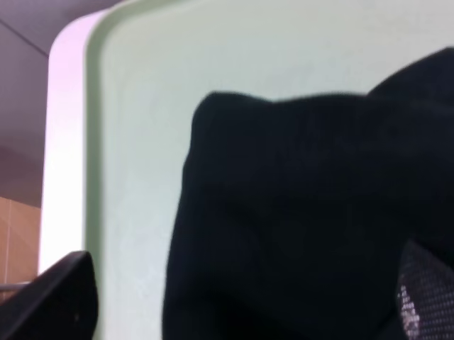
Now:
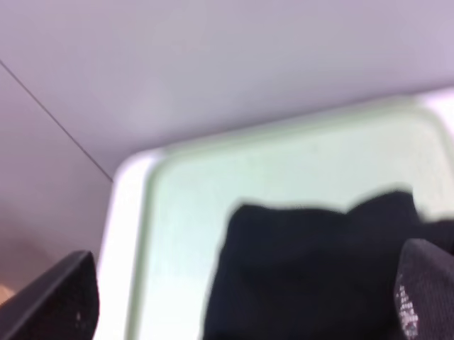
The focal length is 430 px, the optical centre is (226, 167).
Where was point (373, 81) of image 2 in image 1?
out of view
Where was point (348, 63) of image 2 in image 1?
out of view
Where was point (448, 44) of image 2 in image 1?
out of view
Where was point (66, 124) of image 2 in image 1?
out of view
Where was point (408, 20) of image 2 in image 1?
out of view
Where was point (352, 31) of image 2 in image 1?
out of view
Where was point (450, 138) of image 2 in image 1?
out of view
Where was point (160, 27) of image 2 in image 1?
out of view
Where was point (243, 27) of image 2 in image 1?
out of view
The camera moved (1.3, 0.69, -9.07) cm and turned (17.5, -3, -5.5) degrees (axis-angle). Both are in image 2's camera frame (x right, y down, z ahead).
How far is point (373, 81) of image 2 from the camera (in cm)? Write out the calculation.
Same point in image 1: out of view, so can't triangulate
Estimated depth ≈ 38.9 cm
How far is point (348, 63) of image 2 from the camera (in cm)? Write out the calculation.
Same point in image 1: out of view, so can't triangulate
Estimated depth ≈ 37.3 cm
